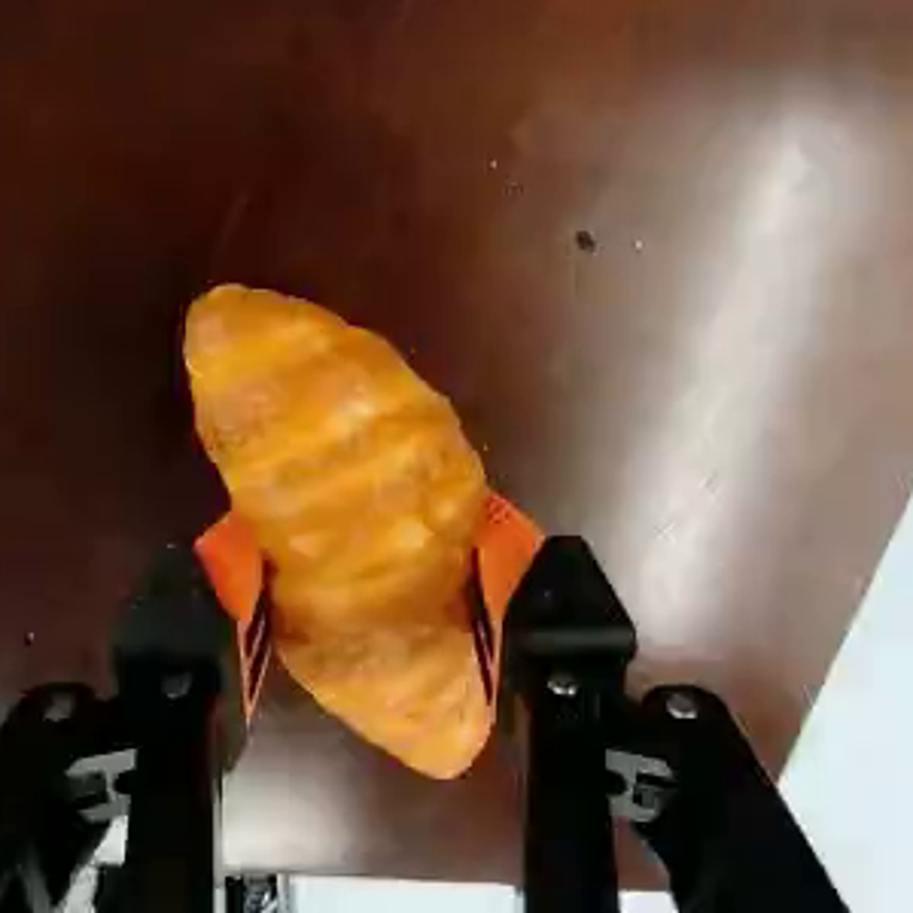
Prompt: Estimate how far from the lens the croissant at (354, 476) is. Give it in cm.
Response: 15.1

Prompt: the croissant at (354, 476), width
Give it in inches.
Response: 2.0

